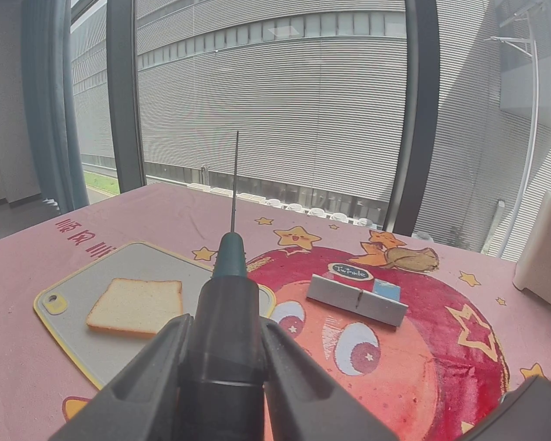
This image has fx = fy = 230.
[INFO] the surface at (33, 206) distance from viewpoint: 159.9 cm
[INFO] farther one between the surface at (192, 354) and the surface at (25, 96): The surface at (25, 96)
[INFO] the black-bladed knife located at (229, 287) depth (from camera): 7.3 cm
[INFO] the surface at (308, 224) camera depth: 45.8 cm
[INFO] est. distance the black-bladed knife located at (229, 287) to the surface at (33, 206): 301.6 cm
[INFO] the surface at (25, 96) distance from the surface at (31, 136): 43.4 cm
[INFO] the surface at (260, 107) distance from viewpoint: 80.7 cm
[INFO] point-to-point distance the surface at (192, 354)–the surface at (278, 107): 85.3 cm
